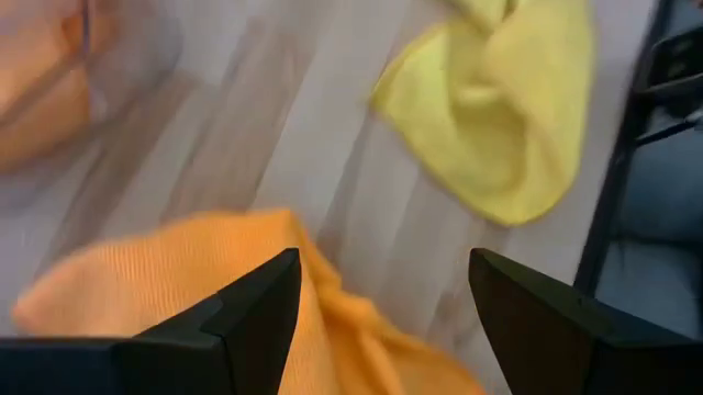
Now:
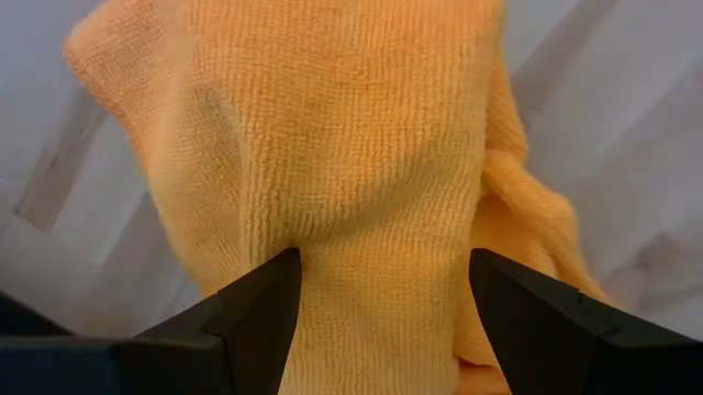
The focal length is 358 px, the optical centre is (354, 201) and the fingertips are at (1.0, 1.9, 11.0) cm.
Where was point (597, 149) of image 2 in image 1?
[382, 258]
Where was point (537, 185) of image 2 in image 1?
[351, 298]
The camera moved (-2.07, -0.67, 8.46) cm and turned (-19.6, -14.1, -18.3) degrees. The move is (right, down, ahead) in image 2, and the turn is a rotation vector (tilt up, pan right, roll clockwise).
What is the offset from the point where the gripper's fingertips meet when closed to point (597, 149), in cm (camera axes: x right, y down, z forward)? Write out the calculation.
Same point in image 1: (382, 258)
Lens distortion: small
Corrected for the turn = (382, 258) rotated by (19.6, 14.1, 18.3) degrees = (473, 157)
Parallax in x = 473 - 597 = -124 px
Pixels from centre = 473 - 354 = 119 px
Depth = (focal length * move right - pixels from centre * move ahead) / parallax = (358 * (-2.07) - 119 * 8.46) / (-124) = (-741.06 - 1006.74) / (-124) = -1747.8 / (-124) = 14.1 cm
Right of the camera = (x - centre x) * depth / focal length = (597 - 354) * 14.1 / 358 = 9.6 cm
Down from the camera = (y - centre y) * depth / focal length = (149 - 201) * 14.1 / 358 = -2.0 cm
From the fingertips = (right, down, depth) - fingertips = (9.6, -2.0, 14.1) - (1.0, 1.9, 11.0) = (8.6, -3.9, 3.1) cm
Between the fingers? no
